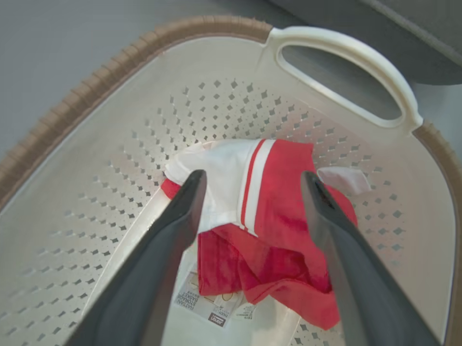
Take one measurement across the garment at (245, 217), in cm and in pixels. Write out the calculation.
True size ≈ 13.9 cm
Endpoints: (233, 140), (258, 301)
Size in the image = √((258 − 233)² + (301 − 140)²) = 163 px
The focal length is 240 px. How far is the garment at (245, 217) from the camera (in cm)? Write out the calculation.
Depth = focal length × true size / size in the image = 240 × 13.9 / 163 = 20.5 cm
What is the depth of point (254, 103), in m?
0.199
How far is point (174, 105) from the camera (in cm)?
17.9
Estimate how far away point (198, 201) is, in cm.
9.1
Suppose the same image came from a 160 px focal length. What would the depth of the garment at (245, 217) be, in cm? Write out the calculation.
Depth = focal length × true size / size in the image = 160 × 13.9 / 163 = 13.6 cm
